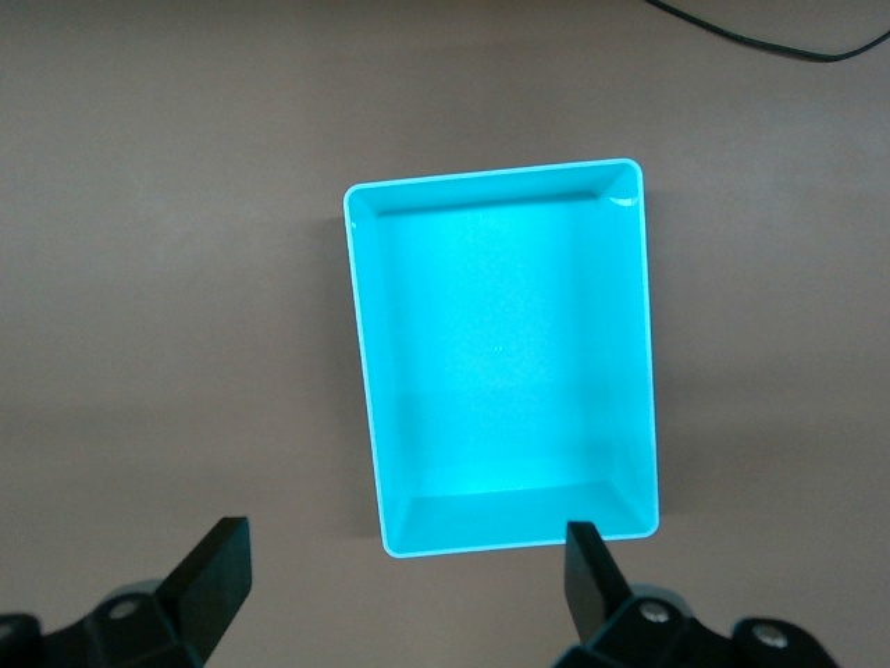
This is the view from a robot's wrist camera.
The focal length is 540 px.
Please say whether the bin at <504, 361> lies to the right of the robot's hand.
Yes
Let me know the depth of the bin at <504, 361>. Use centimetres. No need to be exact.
50 cm
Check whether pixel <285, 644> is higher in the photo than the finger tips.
No
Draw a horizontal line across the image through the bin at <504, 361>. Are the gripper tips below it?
Yes
